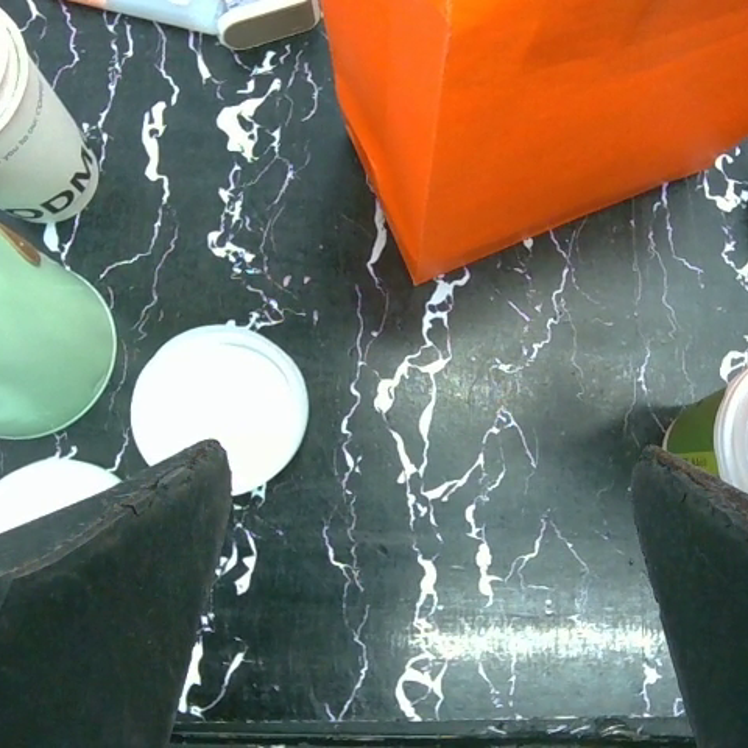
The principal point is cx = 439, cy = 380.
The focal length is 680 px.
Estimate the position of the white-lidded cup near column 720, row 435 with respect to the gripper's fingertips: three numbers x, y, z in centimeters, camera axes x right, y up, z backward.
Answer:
(12.9, -0.7, -15.4)
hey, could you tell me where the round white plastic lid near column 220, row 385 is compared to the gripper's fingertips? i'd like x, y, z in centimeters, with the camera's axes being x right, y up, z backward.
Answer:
(-11.8, 1.5, -22.0)
